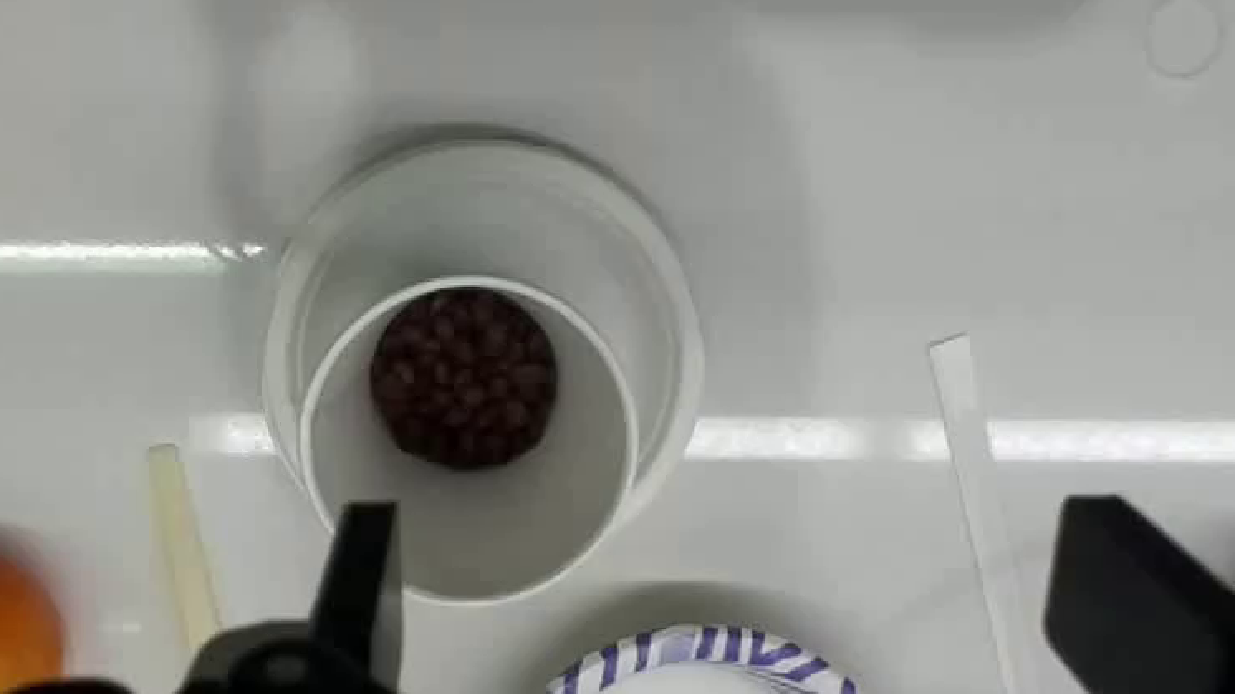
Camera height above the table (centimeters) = 40.9
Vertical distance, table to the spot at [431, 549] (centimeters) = 3.7
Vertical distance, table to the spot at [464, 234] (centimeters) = 3.7
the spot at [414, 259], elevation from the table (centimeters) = 4.8
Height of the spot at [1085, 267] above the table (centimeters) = 0.0
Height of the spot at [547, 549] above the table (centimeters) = 3.7
